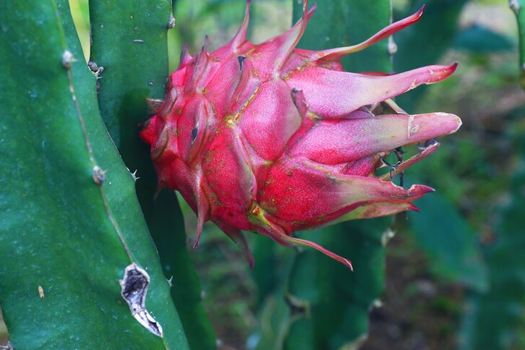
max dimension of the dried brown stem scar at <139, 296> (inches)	1.3
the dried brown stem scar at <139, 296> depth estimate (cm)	40.8
